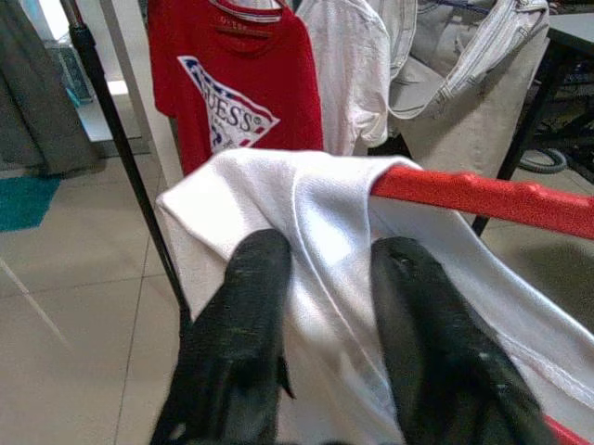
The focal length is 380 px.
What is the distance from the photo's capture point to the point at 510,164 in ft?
2.66

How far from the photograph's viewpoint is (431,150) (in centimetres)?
79.2

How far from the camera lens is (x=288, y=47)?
530mm

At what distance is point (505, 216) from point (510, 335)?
0.04 m

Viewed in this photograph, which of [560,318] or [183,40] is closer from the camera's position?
[560,318]

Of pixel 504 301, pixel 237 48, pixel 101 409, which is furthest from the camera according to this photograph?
pixel 101 409

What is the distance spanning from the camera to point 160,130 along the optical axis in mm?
1134

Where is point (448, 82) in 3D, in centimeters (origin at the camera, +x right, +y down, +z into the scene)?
(23.3, -22.3, 59.3)

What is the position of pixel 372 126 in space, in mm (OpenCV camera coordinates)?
(116, -158, 613)

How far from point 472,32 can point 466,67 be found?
12.9 centimetres

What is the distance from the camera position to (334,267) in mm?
95

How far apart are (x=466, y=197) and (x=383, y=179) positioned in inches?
0.77

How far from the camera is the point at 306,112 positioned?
56.3 cm

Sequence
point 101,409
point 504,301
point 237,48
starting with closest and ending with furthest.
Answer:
point 504,301 → point 237,48 → point 101,409

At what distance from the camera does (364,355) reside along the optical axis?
3.88 inches

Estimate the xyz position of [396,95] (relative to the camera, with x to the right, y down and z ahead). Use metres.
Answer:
(0.186, -0.250, 0.731)

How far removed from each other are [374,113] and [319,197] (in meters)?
0.55

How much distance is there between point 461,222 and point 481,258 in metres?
0.01

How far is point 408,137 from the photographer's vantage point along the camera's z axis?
32.14 inches

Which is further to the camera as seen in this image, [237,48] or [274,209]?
[237,48]

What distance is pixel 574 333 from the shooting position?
91 millimetres

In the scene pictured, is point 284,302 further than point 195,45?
No

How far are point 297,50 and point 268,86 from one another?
3.19 inches
